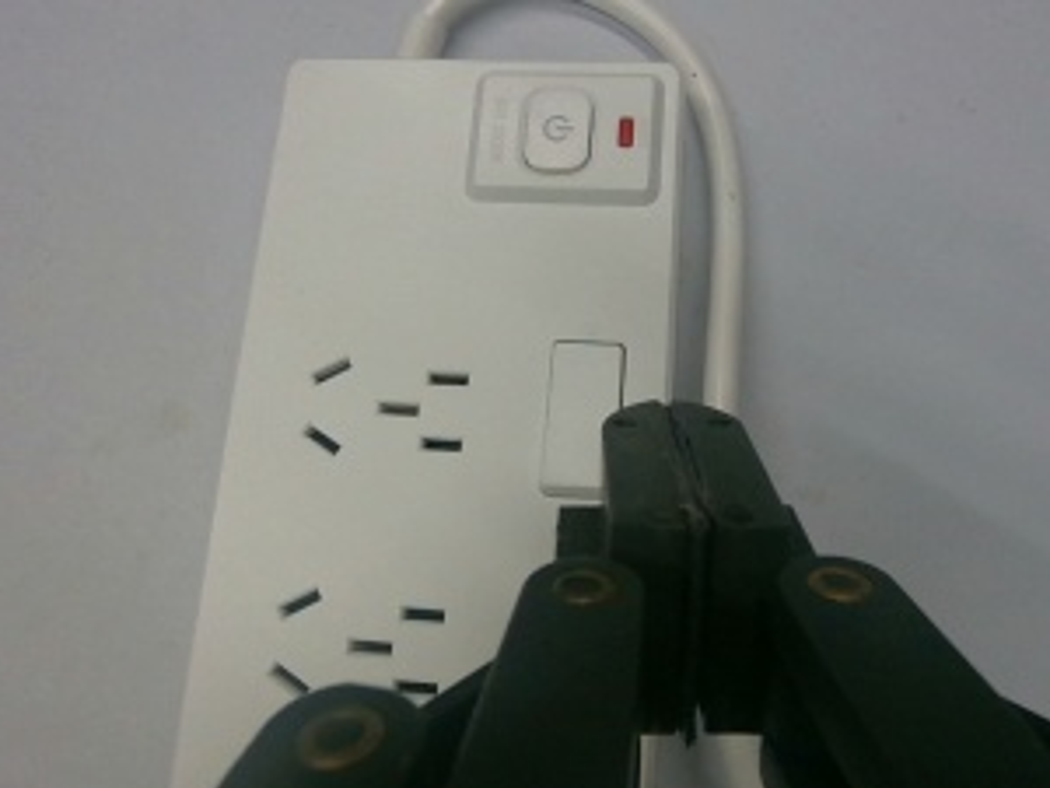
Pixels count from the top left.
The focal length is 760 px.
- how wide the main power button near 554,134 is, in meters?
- Around 0.013 m, I'd say.
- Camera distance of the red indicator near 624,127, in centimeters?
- Maybe 15.1 cm.
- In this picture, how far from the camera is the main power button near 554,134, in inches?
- 6.0 in or so.
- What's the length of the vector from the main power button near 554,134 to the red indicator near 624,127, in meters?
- About 0.014 m apart.
